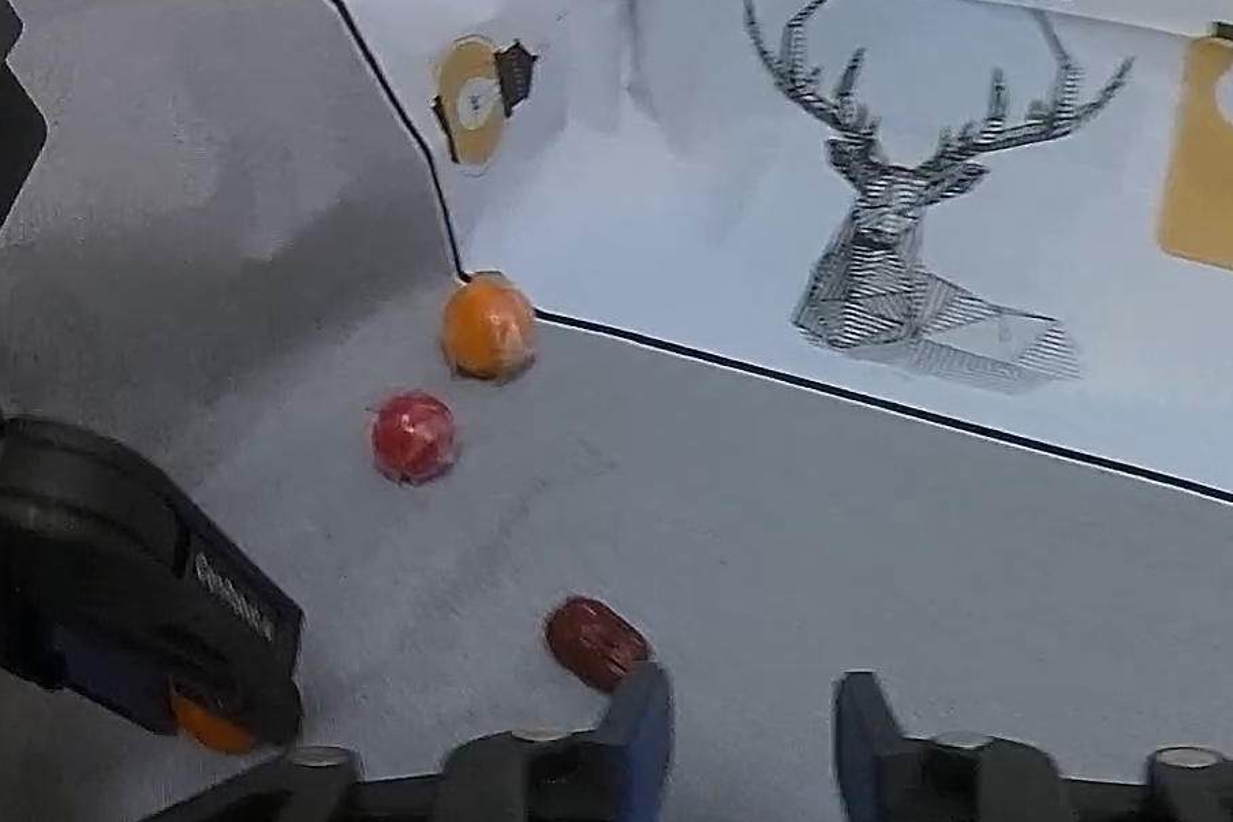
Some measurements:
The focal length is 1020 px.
**Question:** Determine the physical width of the orange wrapped fruit at pixel (489, 324).
[a] 0.8 centimetres
[b] 3.9 centimetres
[c] 1.3 centimetres
[d] 2.3 centimetres
**Answer:** b

**Question:** Let me check the distance from the red wrapped fruit at pixel (415, 434) to the orange wrapped fruit at pixel (489, 324).
[a] 12.1 centimetres
[b] 6.6 centimetres
[c] 22.4 centimetres
[d] 3.6 centimetres
**Answer:** b

**Question:** Out of the orange wrapped fruit at pixel (489, 324) and the white printed cloth, which one is the farther away?
[a] the white printed cloth
[b] the orange wrapped fruit
**Answer:** a

**Question:** Work out how far the red wrapped fruit at pixel (415, 434) is from the camera's viewpoint.
[a] 34.9 centimetres
[b] 16.9 centimetres
[c] 8.2 centimetres
[d] 4.0 centimetres
**Answer:** a

**Question:** Range to the dark red date?
[a] 29.0 centimetres
[b] 20.2 centimetres
**Answer:** a

